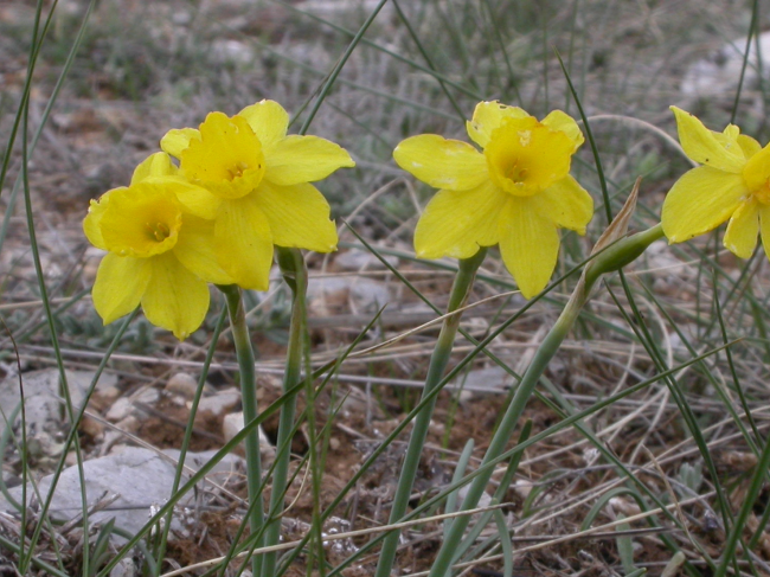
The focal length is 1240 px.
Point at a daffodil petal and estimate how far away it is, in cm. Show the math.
Location: (528, 247)
Endpoints: (519, 199), (537, 293)
Span in the image = √((537 − 519)² + (293 − 199)²) = 96 px
Actual span ≈ 1.4 cm
Depth = focal length × actual span / span in the image = 1240 × 1.4 / 96 = 18.1 cm
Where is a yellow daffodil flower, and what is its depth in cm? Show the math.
Location: (501, 190)
Endpoints: (392, 154), (591, 211)
Span in the image = √((591 − 392)² + (211 − 154)²) = 207 px
Actual span ≈ 3.1 cm
Depth = focal length × actual span / span in the image = 1240 × 3.1 / 207 = 18.6 cm
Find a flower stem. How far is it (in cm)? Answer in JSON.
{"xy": [500, 446], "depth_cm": 20.9}
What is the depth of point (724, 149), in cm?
19.5
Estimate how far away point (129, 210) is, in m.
0.183
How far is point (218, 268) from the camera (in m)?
0.183
